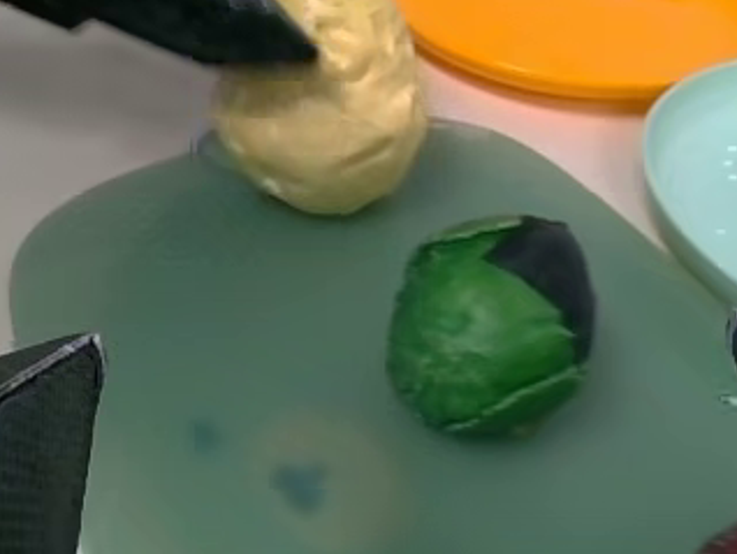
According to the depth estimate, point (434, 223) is 13.0 inches from the camera.
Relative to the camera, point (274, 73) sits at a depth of 11.2 inches.
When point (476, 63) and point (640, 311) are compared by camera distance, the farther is point (476, 63).
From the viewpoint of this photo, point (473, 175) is 14.0 inches away.
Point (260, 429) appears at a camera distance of 10.1 inches.
